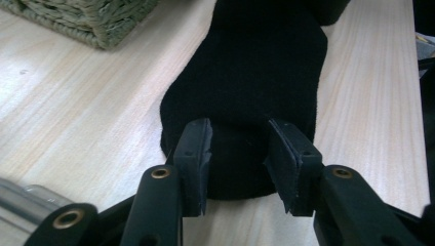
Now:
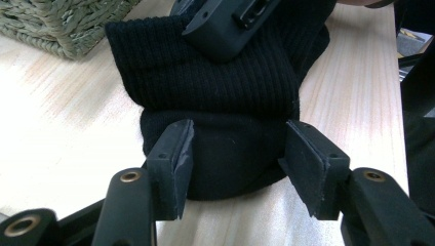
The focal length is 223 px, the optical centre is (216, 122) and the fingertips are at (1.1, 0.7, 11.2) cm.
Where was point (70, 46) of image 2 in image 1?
[104, 36]
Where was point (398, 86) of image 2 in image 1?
[417, 85]
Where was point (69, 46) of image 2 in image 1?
[103, 36]
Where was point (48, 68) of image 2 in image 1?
[81, 57]
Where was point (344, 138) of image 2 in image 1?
[364, 134]
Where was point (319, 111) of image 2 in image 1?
[340, 106]
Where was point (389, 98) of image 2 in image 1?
[408, 97]
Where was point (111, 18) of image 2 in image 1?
[140, 11]
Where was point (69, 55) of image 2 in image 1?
[102, 45]
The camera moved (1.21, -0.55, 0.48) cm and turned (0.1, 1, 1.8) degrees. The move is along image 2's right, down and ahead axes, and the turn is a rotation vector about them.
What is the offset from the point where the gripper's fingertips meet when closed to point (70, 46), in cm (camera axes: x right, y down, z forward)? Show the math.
Same point in image 1: (104, 36)
Lens distortion: small
With the camera's turn undone = (104, 36) rotated by (-0.1, -1, -1.8) degrees = (96, 39)
Shift in x = 96 - 70 = 26 px
Pixels from centre = 96 - 216 = -120 px
Depth = (focal length · move right - pixels from centre · move ahead) / shift = (223 · 1.21 - (-120) · 0.48) / 26 = (269.83 - (-57.6)) / 26 = 327.43 / 26 = 12.6 cm
Right of the camera ≈ -8.4 cm
Down from the camera ≈ -4.4 cm
From the fingertips = (right, down, depth) - fingertips = (-8.4, -4.4, 12.6) - (1.1, 0.7, 11.2) = (-9.5, -5.1, 1.4) cm
Is that point where the fingertips would close? no
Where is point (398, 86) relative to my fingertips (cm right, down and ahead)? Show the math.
Same point in image 1: (417, 85)
Lens distortion: small
With the camera's turn undone = (417, 85) rotated by (-0.1, -1, -1.8) degrees = (409, 80)
Shift in x = 409 - 398 = 11 px
Pixels from centre = 409 - 216 = 193 px
Depth = (focal length · move right - pixels from centre · move ahead) / shift = (223 · 1.21 - 193 · 0.48) / 11 = (269.83 - 92.64) / 11 = 177.19 / 11 = 16.1 cm
Right of the camera ≈ 13.3 cm
Down from the camera ≈ -2.6 cm
From the fingertips = (right, down, depth) - fingertips = (13.3, -2.6, 16.1) - (1.1, 0.7, 11.2) = (12.2, -3.3, 4.9) cm
Is that point where the fingertips would close? no
